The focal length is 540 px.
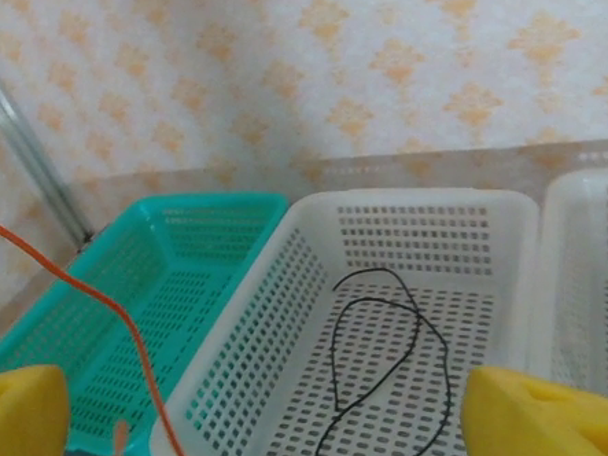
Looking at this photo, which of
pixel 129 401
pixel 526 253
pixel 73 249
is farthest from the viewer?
pixel 73 249

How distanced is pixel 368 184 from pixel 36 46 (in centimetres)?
52.3

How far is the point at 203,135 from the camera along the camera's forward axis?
2.450 feet

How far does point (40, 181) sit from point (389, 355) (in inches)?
26.76

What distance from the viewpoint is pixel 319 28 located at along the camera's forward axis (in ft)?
1.927

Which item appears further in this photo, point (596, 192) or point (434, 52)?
point (434, 52)

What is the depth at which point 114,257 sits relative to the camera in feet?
2.337

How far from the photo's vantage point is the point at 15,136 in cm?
85.0

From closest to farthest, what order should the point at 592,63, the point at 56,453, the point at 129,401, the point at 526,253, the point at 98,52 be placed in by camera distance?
1. the point at 56,453
2. the point at 526,253
3. the point at 592,63
4. the point at 129,401
5. the point at 98,52

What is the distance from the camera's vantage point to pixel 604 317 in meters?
0.518

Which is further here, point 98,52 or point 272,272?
point 98,52

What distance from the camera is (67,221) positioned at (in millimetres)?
952

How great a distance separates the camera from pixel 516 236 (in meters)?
0.531

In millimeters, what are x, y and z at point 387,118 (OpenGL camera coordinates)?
(98, 129, -633)

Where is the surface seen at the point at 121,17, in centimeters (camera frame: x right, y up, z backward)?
(-23.7, 27.4, -66.3)

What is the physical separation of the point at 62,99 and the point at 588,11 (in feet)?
2.307

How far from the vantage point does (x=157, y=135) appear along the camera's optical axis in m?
0.778

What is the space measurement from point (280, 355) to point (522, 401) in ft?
1.626

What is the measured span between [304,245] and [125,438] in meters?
0.283

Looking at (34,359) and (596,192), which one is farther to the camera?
(34,359)

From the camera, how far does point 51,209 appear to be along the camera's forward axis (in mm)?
937

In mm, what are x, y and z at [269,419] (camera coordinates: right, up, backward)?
(-34, -184, -528)

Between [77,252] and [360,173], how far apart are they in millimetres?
579
